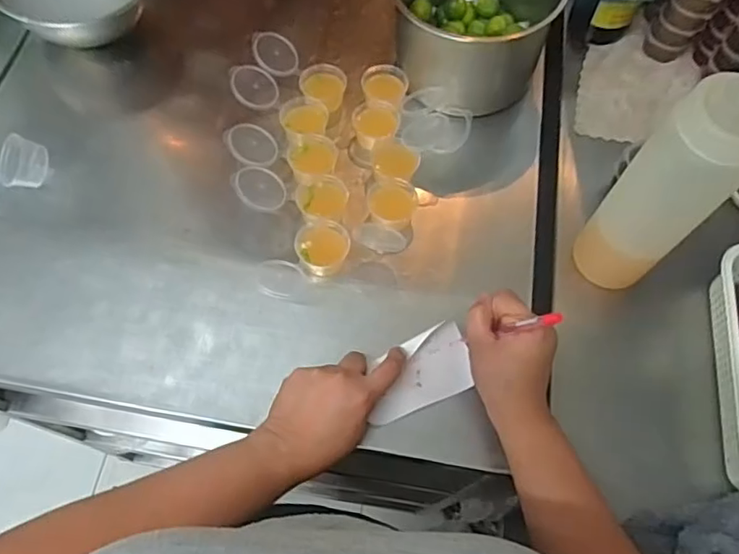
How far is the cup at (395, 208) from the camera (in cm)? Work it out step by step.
Endpoints: (366, 204), (417, 204)
Real span ~ 5.1 cm
Span in the image = 417 - 366 = 51 px
Focal length ~ 560 px
Depth = focal length * real span / span in the image = 560 * 5.1 / 51 = 56.0 cm
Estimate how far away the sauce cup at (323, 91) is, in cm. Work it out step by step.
Endpoints: (330, 64), (330, 113)
Real span ~ 5.6 cm
Span in the image = 113 - 64 = 49 px
Depth = focal length * real span / span in the image = 560 * 5.6 / 49 = 64.0 cm
